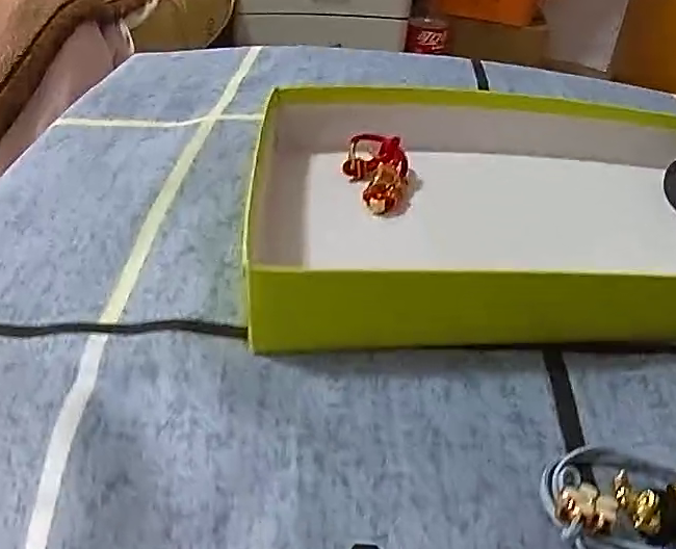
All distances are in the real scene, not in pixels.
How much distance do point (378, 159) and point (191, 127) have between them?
0.116 meters

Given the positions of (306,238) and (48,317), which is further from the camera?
(306,238)

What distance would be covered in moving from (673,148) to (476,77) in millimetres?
143

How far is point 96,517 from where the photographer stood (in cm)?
15.9

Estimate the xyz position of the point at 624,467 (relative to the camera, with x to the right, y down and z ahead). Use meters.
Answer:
(0.085, 0.057, 0.171)

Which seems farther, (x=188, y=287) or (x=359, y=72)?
(x=359, y=72)

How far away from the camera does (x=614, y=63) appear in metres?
1.712

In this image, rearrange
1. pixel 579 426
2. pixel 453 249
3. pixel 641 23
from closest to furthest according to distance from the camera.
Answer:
pixel 579 426 < pixel 453 249 < pixel 641 23

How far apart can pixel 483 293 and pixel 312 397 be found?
0.061m

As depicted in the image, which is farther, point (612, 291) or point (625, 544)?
point (612, 291)

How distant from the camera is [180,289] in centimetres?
23.2

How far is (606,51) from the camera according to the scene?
174.6 cm

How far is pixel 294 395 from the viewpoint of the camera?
194 mm

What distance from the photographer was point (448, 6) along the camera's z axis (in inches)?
59.85

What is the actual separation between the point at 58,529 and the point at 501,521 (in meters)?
0.124

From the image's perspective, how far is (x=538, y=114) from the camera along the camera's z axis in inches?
12.48

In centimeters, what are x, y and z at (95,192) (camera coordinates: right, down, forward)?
(-11.7, -4.2, 28.8)

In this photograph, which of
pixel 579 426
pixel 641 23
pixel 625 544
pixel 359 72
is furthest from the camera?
pixel 641 23

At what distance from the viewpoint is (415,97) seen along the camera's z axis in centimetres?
31.2

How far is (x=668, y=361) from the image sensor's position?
0.675ft

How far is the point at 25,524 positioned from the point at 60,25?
691 millimetres

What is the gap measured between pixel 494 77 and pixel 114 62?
654 millimetres

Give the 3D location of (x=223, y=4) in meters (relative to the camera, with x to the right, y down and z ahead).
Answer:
(-0.274, -0.575, 1.278)
